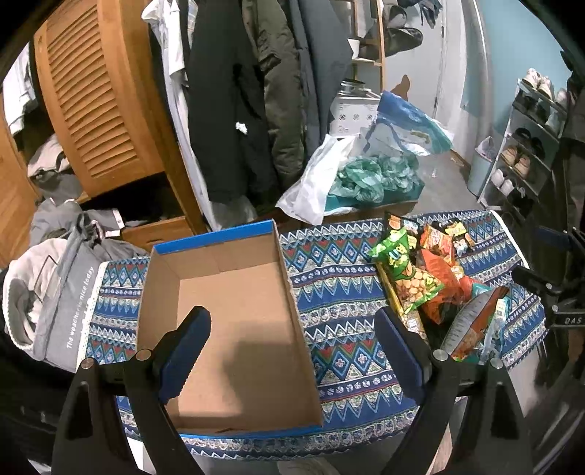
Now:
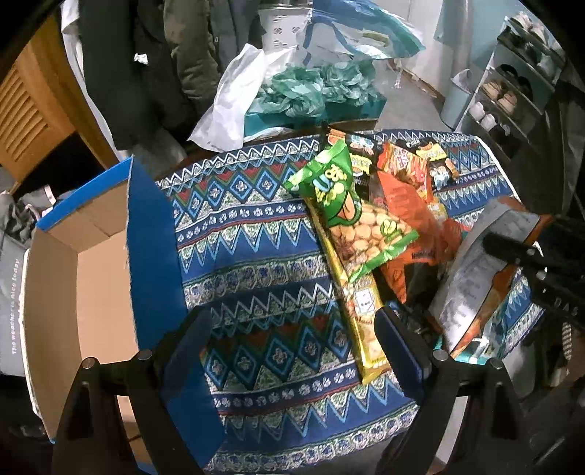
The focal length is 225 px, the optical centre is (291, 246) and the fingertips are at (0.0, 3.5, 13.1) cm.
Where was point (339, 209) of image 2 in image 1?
[403, 270]
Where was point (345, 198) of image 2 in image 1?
[407, 264]
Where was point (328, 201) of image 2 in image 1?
[397, 265]
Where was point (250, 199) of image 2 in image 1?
[341, 261]
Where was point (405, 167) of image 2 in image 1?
[437, 243]
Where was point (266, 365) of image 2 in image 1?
[354, 364]
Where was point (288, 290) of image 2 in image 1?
[367, 319]
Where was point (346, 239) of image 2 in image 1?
[406, 287]
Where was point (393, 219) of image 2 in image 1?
[431, 276]
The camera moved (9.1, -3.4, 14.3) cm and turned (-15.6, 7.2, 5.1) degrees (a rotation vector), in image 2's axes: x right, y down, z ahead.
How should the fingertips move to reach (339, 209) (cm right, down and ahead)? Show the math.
Same point in image 1: (403, 270)
Lens distortion: too large to triangulate
Depth by eye ≈ 19.9 cm
Right of the camera ≈ 4.4 cm
Down from the camera ≈ -3.3 cm
Offset = (right, down, depth) - fingertips = (4.4, -3.3, 19.9) - (0.0, 3.5, 13.1) = (4.4, -6.8, 6.8) cm
Would the fingertips close on that exact spot? no
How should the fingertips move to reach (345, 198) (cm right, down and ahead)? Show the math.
Same point in image 1: (407, 264)
Lens distortion: too large to triangulate
Depth by eye ≈ 19.4 cm
Right of the camera ≈ 4.9 cm
Down from the camera ≈ -4.3 cm
Offset = (right, down, depth) - fingertips = (4.9, -4.3, 19.4) - (0.0, 3.5, 13.1) = (4.9, -7.8, 6.3) cm
Would the fingertips close on that exact spot? no
